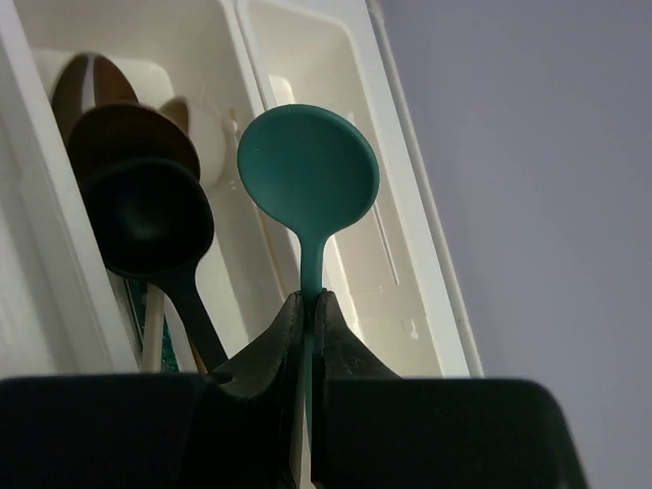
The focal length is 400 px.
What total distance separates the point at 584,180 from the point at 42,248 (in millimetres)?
415

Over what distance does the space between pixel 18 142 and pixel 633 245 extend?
442 mm

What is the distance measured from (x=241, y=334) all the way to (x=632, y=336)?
36.9cm

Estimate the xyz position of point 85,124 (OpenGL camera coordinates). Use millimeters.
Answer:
(-88, 44, -144)

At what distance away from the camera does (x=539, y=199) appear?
0.398 metres

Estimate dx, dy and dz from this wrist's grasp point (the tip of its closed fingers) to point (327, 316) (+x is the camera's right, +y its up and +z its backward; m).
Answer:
(0.005, 0.000, 0.035)

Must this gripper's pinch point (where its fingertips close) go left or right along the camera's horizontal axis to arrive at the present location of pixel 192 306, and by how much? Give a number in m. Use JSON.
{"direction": "left", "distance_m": 0.051}

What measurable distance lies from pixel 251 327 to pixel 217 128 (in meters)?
0.108

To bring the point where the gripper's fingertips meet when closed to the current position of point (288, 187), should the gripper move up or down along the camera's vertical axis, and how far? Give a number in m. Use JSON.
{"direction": "up", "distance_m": 0.037}

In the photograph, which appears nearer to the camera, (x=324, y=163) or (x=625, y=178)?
(x=324, y=163)

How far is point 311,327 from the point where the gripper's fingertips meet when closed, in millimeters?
36

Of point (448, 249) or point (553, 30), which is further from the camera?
point (448, 249)

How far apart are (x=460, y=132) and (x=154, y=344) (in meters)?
0.372

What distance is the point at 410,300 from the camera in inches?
10.87

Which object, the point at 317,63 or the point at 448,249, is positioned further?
the point at 448,249

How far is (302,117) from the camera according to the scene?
0.362 ft

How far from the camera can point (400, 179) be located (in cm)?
39.4

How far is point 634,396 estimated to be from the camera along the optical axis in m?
0.386

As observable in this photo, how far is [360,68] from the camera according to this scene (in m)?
0.261

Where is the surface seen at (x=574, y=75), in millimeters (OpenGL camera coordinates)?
(219, 152, -354)

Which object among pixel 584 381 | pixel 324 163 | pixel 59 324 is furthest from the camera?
pixel 584 381

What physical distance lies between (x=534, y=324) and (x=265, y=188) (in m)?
0.406

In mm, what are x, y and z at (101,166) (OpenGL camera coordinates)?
(-80, 29, -142)

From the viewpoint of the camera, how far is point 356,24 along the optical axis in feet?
1.270

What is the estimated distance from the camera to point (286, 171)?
0.117 meters

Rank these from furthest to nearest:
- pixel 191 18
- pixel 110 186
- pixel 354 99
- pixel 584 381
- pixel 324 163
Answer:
pixel 584 381 > pixel 354 99 > pixel 191 18 > pixel 110 186 > pixel 324 163

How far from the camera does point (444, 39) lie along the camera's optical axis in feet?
1.358
